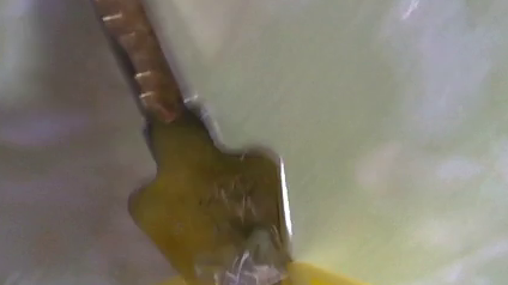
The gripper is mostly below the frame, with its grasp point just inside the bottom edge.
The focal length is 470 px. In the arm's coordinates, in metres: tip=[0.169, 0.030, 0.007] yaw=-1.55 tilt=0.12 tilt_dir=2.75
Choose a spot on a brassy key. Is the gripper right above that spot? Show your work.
Brassy key: at (205, 196)
Spot straight below the gripper: (254, 284)
Offset right in the image ≈ -0.007 m
Offset up in the image ≈ 0.026 m
Image right, in the arm's axes = (cos(yaw), sin(yaw)) = (cos(-1.55), sin(-1.55)) = (0.021, -1.000)
Image up, in the arm's axes = (-sin(yaw), cos(yaw)) = (1.000, 0.021)
Move = offset right × image right + offset up × image up = -0.007 × (0.021, -1.000) + 0.026 × (1.000, 0.021) = (0.026, 0.008) m
Goal = tip + move = (0.169, 0.030) + (0.026, 0.008) = (0.195, 0.038) m
Length of the move = √(0.026² + 0.008²) = 0.027 m
Lined up (within 0.02 m)? 0.027 ≥ 0.02, so no
